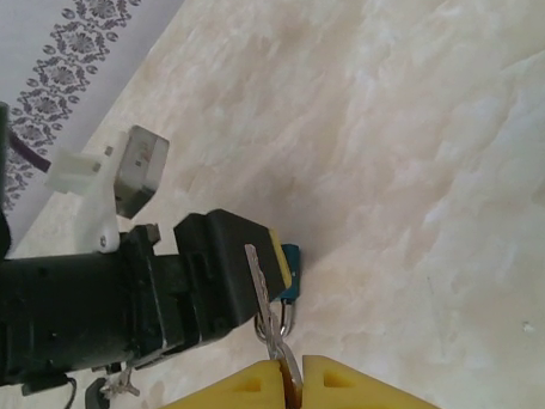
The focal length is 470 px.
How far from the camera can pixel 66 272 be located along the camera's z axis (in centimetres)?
20.6

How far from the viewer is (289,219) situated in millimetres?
324

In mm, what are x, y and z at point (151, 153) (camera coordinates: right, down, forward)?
(-68, -29, 267)

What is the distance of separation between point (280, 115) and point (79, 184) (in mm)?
160

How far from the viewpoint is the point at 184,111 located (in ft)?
1.606

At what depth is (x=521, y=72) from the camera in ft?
0.734

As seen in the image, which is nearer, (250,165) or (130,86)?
(250,165)

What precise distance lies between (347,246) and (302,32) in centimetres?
18.4

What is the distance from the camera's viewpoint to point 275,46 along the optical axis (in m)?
0.392

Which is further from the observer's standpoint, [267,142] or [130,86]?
[130,86]

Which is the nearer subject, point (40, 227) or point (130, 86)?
point (130, 86)

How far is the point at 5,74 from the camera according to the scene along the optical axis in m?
0.626

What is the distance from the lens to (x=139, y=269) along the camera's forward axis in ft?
0.708

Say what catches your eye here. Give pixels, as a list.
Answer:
- silver key [265,299]

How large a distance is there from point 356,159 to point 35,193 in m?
0.674

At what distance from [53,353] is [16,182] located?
67.3 centimetres

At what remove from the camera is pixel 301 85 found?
1.153 ft

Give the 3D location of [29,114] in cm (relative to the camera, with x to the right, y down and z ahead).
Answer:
(-35.0, -13.0, 68.1)
